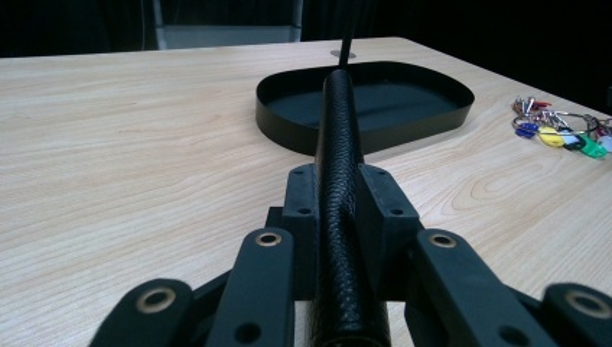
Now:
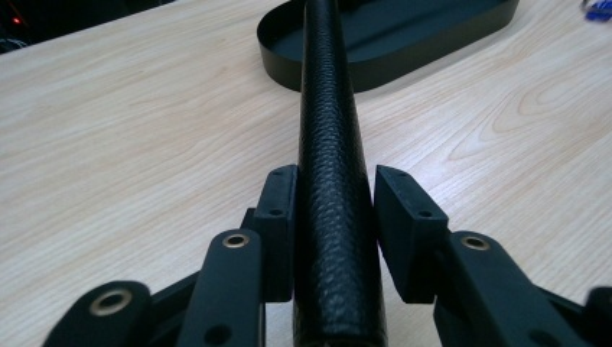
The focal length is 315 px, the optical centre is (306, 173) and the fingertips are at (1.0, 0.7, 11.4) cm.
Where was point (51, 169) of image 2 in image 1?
[20, 180]
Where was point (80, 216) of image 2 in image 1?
[48, 231]
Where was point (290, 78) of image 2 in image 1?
[281, 135]
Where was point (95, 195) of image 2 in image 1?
[70, 213]
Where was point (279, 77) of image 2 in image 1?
[270, 132]
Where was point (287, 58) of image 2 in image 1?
[281, 117]
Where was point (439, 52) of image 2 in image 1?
[409, 137]
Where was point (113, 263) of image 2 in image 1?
[82, 285]
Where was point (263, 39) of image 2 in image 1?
[261, 97]
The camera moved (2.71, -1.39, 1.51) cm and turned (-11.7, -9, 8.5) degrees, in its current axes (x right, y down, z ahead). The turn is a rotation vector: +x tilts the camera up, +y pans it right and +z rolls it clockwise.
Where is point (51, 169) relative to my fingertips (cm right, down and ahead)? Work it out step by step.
In image 1: (20, 180)
Lens distortion: small
Corrected for the turn = (20, 180) rotated by (11.7, 9, -8.5) degrees = (98, 153)
Shift in x = 98 - 51 = 47 px
Pixels from centre = 98 - 306 = -208 px
Depth = (focal length · move right - pixels from centre · move ahead) / shift = (315 · 2.71 - (-208) · 1.51) / 47 = (853.65 - (-314.08)) / 47 = 1167.73 / 47 = 24.8 cm
Right of the camera ≈ -20.3 cm
Down from the camera ≈ -0.3 cm
From the fingertips = (right, down, depth) - fingertips = (-20.3, -0.3, 24.8) - (1.0, 0.7, 11.4) = (-21.3, -1.0, 13.4) cm
Between the fingers? no
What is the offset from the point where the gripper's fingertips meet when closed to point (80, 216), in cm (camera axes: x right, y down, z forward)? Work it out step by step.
In image 1: (48, 231)
Lens distortion: small
Corrected for the turn = (48, 231) rotated by (11.7, 9, -8.5) degrees = (132, 193)
Shift in x = 132 - 80 = 52 px
Pixels from centre = 132 - 306 = -174 px
Depth = (focal length · move right - pixels from centre · move ahead) / shift = (315 · 2.71 - (-174) · 1.51) / 52 = (853.65 - (-262.74)) / 52 = 1116.39 / 52 = 21.5 cm
Right of the camera ≈ -15.6 cm
Down from the camera ≈ 2.9 cm
From the fingertips = (right, down, depth) - fingertips = (-15.6, 2.9, 21.5) - (1.0, 0.7, 11.4) = (-16.6, 2.2, 10.1) cm
Between the fingers? no
